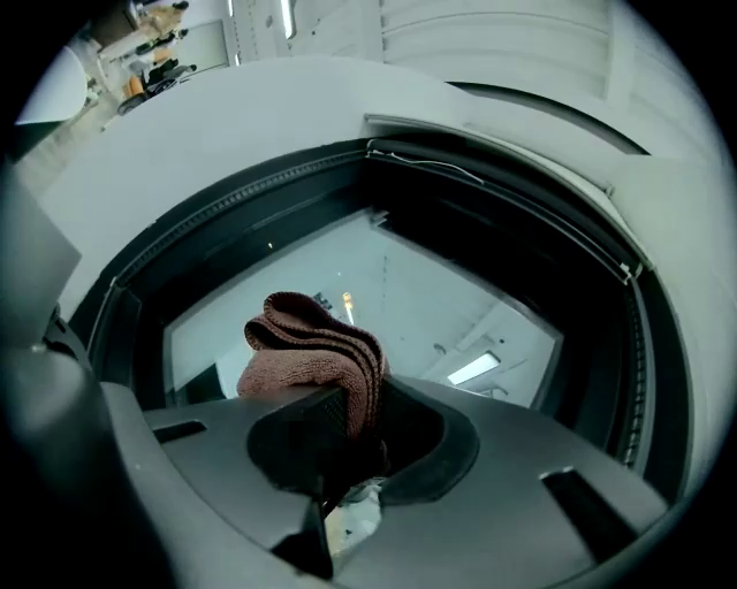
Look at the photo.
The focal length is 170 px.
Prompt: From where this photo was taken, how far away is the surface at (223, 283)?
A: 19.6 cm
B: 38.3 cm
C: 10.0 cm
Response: B

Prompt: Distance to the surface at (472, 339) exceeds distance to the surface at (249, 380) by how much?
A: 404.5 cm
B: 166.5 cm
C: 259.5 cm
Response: B

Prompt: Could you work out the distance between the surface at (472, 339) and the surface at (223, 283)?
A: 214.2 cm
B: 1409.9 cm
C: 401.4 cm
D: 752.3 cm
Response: A

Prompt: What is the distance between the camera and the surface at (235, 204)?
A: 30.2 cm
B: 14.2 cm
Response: A

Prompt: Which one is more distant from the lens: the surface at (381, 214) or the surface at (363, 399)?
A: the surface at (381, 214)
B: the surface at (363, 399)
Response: A

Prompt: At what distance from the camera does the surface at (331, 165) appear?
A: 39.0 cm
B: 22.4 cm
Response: A

